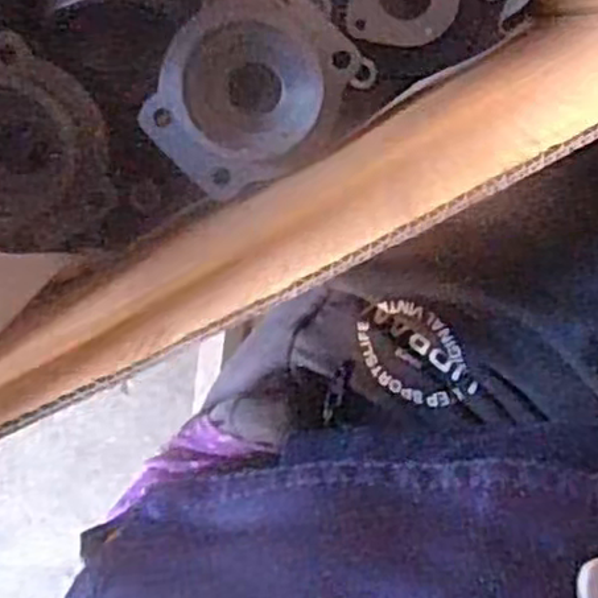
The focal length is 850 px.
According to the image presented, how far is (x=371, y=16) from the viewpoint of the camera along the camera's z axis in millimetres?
497

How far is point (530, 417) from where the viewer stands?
314mm

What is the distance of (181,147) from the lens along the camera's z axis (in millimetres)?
499

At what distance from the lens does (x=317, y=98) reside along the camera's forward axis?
0.473 m

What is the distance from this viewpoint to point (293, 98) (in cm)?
48.8

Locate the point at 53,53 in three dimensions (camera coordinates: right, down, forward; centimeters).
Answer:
(-14.4, -14.5, 50.2)

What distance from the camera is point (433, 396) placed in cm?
32.2

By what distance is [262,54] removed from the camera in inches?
19.49

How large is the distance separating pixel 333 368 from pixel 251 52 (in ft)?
0.763

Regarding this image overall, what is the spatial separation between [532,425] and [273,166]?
24.3 cm

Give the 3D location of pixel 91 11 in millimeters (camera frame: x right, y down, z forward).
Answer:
(-121, -168, 492)

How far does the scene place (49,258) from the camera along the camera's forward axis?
0.497 m

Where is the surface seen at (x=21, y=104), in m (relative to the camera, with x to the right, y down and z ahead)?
(-0.162, -0.116, 0.508)

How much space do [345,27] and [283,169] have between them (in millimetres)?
95

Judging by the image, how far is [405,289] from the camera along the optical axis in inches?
12.92
